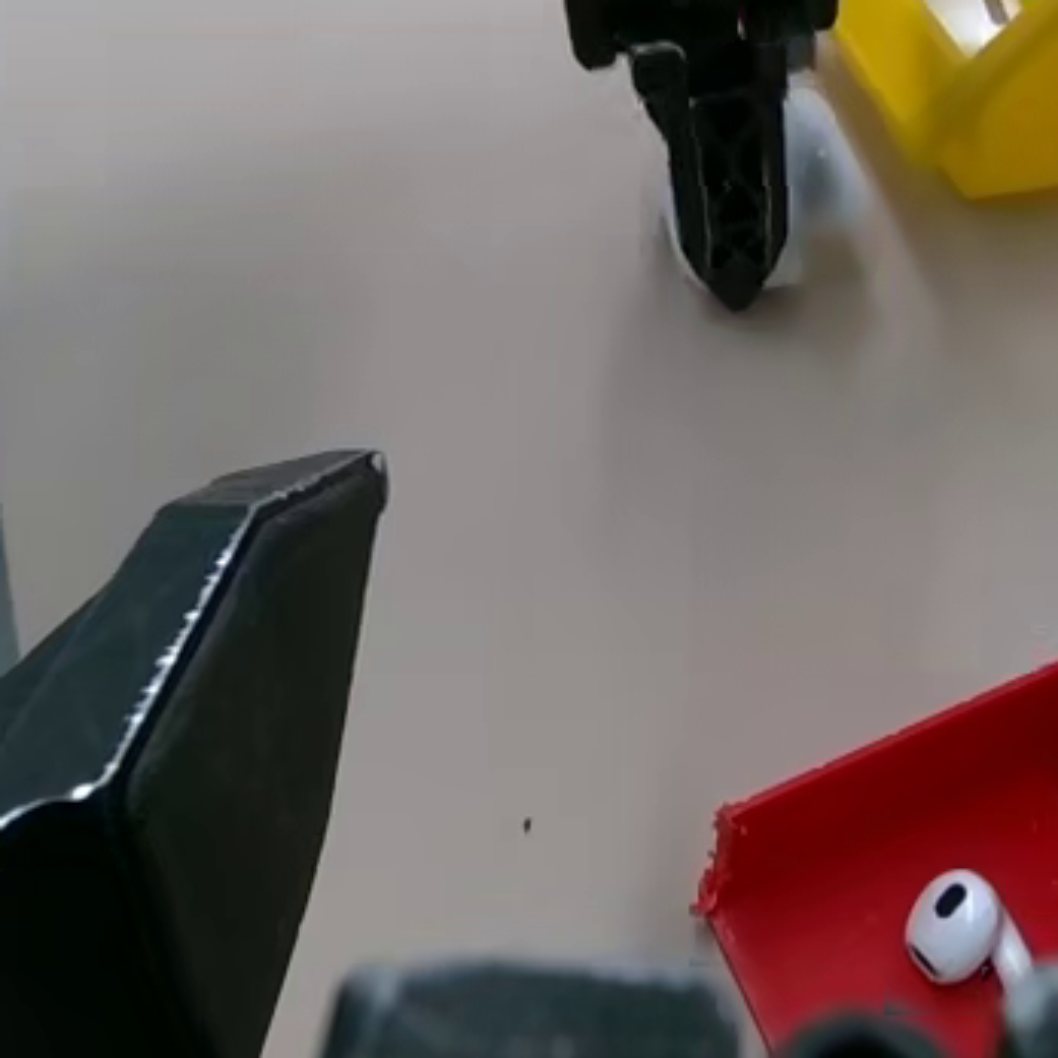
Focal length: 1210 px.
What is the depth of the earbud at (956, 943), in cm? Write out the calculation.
True size: about 1.7 cm
Edge pixels: (919, 966), (1006, 914)
Apparent size = sqrt((1006 - 919)^2 + (966 - 914)^2) = 101 px
Distance from the camera = focal length * true size / apparent size = 1210 * 1.7 / 101 = 20.4 cm
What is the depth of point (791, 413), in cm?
29.6
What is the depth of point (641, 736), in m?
0.23
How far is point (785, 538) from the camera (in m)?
0.27
